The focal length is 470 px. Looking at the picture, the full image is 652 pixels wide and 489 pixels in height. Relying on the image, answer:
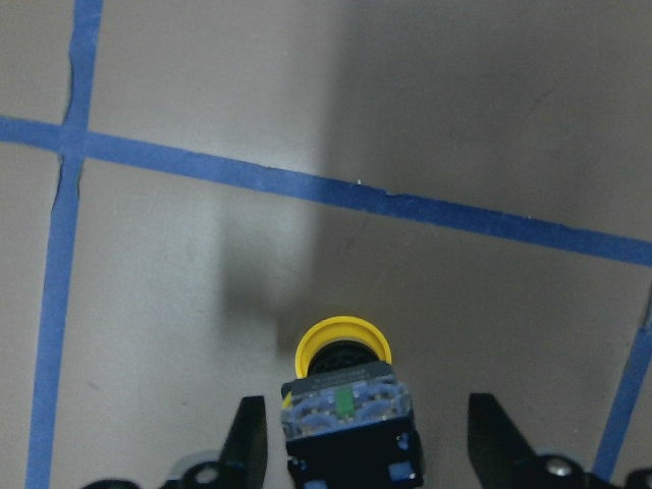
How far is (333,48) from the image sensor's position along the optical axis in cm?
17.7

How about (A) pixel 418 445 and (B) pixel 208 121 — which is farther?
(B) pixel 208 121

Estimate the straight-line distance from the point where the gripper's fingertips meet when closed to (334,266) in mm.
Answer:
59

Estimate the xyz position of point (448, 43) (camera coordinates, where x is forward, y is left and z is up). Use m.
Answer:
(0.178, -0.045, 0.077)

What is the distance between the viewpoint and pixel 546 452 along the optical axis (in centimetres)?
20.9

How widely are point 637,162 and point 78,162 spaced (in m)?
0.219

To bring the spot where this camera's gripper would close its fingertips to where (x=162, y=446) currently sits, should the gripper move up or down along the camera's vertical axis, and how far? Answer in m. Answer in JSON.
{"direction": "down", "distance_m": 0.028}

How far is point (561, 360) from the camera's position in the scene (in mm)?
202

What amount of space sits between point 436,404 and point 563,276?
76 mm

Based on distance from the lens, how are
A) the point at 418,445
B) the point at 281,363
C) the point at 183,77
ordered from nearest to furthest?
the point at 418,445
the point at 183,77
the point at 281,363

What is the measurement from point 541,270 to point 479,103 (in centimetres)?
7.3

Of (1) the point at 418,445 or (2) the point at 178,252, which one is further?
(2) the point at 178,252

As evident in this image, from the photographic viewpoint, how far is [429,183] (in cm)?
18.7

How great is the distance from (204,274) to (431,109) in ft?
0.362

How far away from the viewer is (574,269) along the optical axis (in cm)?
19.5

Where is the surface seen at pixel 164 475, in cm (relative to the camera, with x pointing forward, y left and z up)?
(20.4, 7.1, -9.9)

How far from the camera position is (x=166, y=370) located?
0.643 ft

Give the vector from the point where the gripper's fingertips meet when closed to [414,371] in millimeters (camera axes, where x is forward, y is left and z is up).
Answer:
(40, -24, 5)

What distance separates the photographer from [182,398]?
0.198m

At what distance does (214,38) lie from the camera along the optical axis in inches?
6.88

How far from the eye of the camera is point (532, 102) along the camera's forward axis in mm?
183

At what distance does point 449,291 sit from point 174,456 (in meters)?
0.137

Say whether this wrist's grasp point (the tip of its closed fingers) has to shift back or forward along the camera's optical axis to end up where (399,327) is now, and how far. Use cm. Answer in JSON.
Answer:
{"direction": "forward", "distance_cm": 3.6}

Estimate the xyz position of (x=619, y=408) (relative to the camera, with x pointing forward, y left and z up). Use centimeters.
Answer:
(20.7, -12.8, -7.1)

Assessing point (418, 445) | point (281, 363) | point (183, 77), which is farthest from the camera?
point (281, 363)

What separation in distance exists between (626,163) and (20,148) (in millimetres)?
236

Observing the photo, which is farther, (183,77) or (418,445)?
(183,77)
